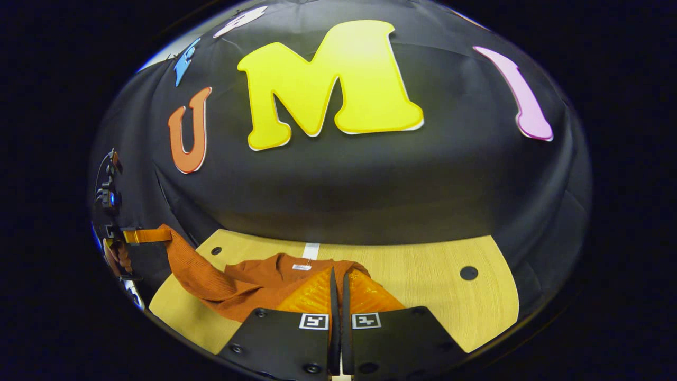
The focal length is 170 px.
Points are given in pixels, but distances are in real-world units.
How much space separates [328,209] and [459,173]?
0.296 m

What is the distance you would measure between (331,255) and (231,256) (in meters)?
0.362

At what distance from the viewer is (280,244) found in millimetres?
528

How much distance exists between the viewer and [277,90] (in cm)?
25.1

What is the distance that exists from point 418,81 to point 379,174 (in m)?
0.212

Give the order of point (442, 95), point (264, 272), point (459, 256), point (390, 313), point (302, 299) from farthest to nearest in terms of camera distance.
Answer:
point (264, 272) > point (459, 256) > point (442, 95) > point (302, 299) > point (390, 313)

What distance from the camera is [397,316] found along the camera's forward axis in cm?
5.9

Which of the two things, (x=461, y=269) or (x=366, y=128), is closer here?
(x=366, y=128)

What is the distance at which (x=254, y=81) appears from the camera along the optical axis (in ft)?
0.806

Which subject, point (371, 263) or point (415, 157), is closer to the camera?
point (415, 157)

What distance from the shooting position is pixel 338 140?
0.926ft

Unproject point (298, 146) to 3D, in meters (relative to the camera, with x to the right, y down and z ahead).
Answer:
(-0.078, -0.103, 0.303)

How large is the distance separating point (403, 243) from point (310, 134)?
39.0cm

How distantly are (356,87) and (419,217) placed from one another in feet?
1.081

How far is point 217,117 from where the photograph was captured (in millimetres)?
310

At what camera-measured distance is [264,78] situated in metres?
0.240

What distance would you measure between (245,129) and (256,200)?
208 mm

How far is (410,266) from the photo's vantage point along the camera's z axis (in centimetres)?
36.9

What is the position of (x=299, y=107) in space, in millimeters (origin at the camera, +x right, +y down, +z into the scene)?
(-71, -177, 262)

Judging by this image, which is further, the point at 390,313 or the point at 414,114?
the point at 414,114

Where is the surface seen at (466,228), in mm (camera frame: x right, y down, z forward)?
(346, 105, 360)

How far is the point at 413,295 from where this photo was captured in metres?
0.288

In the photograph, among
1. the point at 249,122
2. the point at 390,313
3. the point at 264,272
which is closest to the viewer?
the point at 390,313
